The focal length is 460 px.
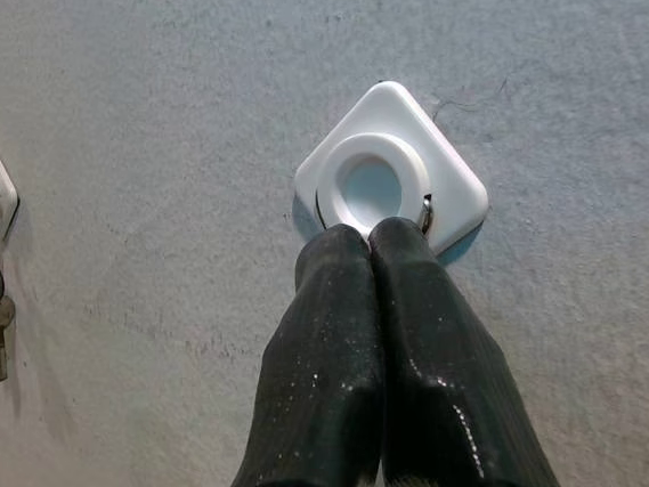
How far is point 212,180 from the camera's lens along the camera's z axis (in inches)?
6.00

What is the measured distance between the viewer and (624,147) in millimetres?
82

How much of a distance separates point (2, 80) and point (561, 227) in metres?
0.268

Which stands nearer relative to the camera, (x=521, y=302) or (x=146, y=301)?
(x=521, y=302)

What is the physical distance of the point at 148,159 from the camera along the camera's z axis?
0.171 metres

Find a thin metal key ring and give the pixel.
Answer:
[426, 210]

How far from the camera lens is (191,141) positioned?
6.12 inches

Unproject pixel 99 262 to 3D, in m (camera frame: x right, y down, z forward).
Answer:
(-0.102, 0.009, 0.206)

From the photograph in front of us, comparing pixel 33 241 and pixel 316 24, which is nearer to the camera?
pixel 316 24

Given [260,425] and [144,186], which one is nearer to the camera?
[260,425]

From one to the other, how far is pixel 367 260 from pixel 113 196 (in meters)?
0.136

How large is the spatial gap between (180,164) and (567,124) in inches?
4.85

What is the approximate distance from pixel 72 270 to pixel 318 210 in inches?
6.14

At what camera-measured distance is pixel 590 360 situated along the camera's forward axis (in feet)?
0.301

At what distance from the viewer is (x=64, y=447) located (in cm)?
26.2

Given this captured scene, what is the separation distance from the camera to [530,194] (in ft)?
0.306

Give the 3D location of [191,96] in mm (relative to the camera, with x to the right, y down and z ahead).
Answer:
(-45, -50, 151)

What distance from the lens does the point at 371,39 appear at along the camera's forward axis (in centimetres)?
10.9
